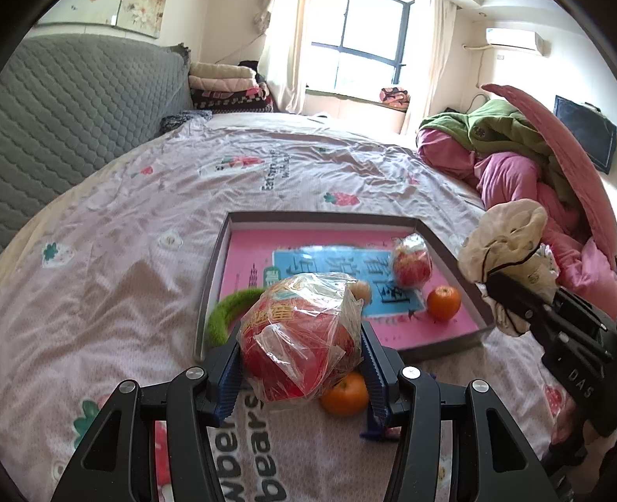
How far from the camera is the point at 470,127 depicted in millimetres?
691

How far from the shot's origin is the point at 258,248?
31.2 centimetres

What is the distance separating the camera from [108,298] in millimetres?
200

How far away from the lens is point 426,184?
60.8 cm

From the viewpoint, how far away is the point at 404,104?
2.458 metres

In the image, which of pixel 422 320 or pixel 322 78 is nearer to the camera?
pixel 422 320

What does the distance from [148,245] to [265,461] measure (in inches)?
10.98

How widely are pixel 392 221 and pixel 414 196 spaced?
0.210m

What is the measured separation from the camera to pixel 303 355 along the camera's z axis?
7.3 cm

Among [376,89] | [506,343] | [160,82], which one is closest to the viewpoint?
[506,343]

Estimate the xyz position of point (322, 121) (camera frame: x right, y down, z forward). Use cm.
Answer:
(9.1, -82.5, 138.3)

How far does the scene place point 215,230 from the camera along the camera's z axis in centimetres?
33.0

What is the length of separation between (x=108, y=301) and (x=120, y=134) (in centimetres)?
84.9

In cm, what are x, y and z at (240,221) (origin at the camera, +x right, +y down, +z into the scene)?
(-9.7, -4.3, 33.4)

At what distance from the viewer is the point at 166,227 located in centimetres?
30.5

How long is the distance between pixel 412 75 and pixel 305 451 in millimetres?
3592

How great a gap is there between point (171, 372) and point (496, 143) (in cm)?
103.4

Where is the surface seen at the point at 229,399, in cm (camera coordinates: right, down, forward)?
(-2.9, 5.3, 7.2)

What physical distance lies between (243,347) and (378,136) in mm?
1364

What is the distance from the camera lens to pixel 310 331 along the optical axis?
79 mm

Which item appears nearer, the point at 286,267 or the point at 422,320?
the point at 422,320

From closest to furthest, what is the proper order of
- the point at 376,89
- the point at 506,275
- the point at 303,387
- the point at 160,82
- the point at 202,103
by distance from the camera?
the point at 303,387
the point at 506,275
the point at 160,82
the point at 202,103
the point at 376,89

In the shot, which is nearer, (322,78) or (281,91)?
(281,91)
